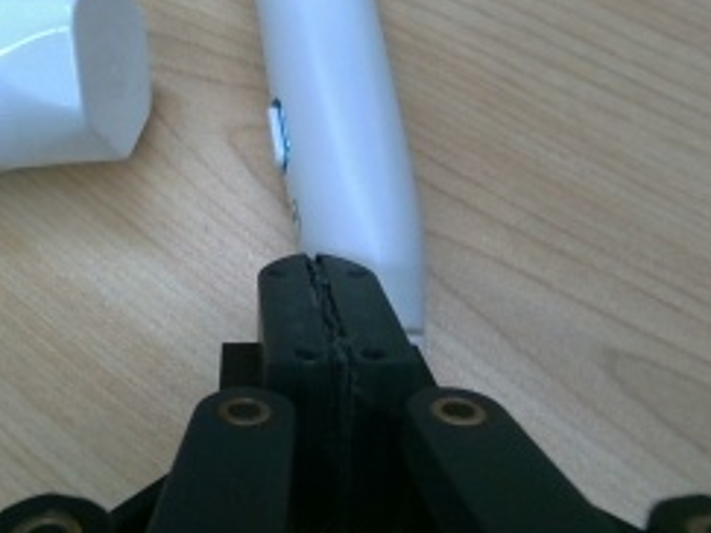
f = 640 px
For my depth test, please say which of the spot at x=501, y=101 and the spot at x=273, y=449 is the farther object.
The spot at x=501, y=101

Of the two, the spot at x=267, y=420 and the spot at x=1, y=171, which is closest to the camera?
The spot at x=267, y=420

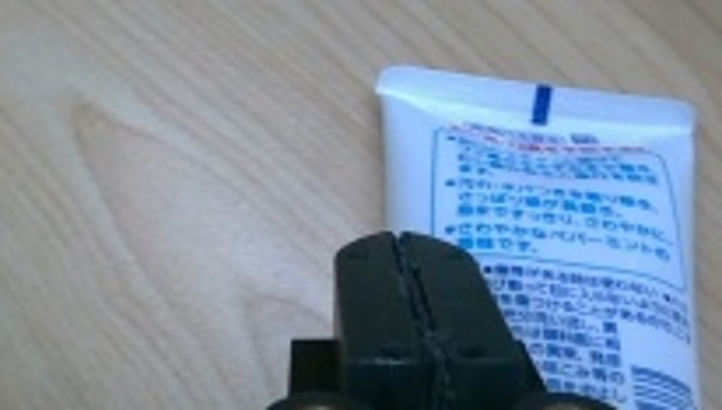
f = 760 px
For my depth test, please say which of the spot at x=523, y=82 and the tube at x=569, y=233 is the farther object.
The spot at x=523, y=82

Of the two, the spot at x=397, y=64 and the spot at x=341, y=401, which is closest to the camera?
The spot at x=341, y=401

